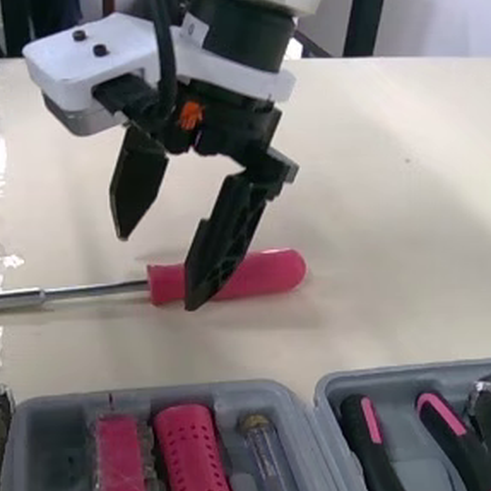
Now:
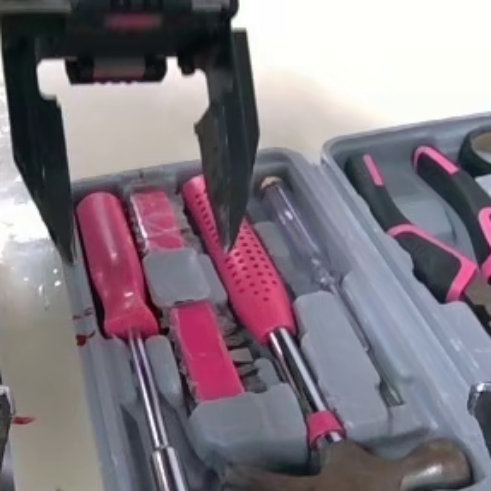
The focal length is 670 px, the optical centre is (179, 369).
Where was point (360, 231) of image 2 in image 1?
out of view
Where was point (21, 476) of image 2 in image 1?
out of view
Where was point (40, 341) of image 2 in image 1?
out of view
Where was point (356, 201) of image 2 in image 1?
[348, 463]
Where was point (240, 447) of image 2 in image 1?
out of view
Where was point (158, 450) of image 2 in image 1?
out of view
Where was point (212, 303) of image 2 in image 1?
out of view
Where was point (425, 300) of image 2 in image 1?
out of view
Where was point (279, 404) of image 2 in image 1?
out of view
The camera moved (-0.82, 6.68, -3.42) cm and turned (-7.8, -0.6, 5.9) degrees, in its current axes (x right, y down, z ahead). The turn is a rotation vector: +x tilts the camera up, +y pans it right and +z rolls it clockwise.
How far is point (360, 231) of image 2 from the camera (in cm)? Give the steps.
In image 1: out of view, so can't triangulate
Depth ≈ 27.6 cm
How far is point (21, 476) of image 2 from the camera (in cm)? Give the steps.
In image 1: out of view, so can't triangulate
Depth ≈ 23.4 cm
